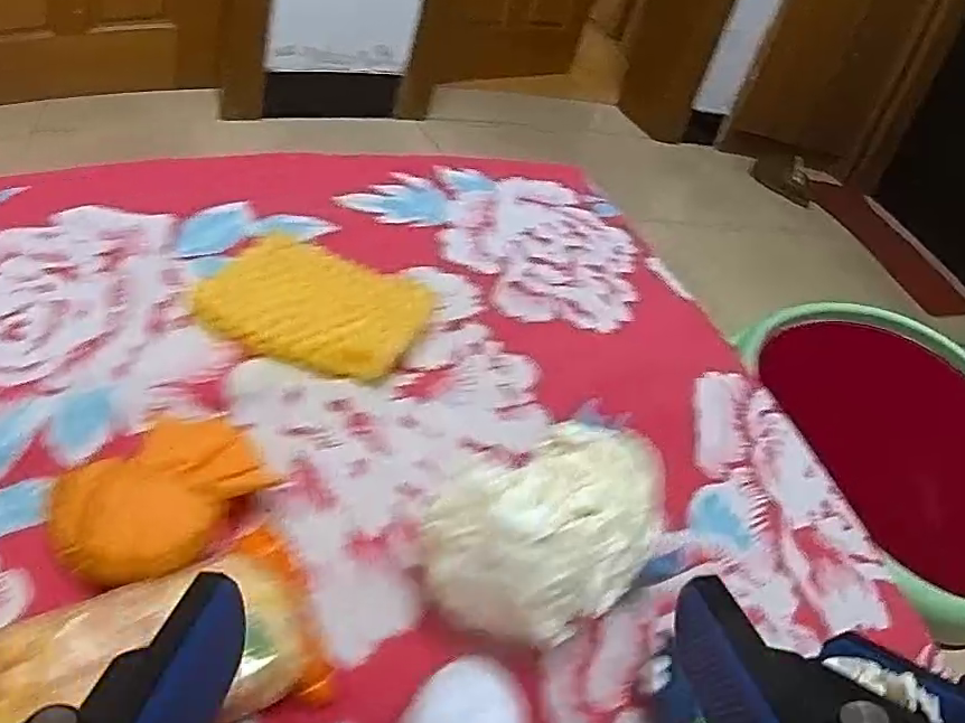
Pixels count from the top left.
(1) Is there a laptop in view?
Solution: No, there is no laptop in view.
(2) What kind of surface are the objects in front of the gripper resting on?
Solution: A red or pink floral cloth
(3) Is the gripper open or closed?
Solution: The gripper is open.
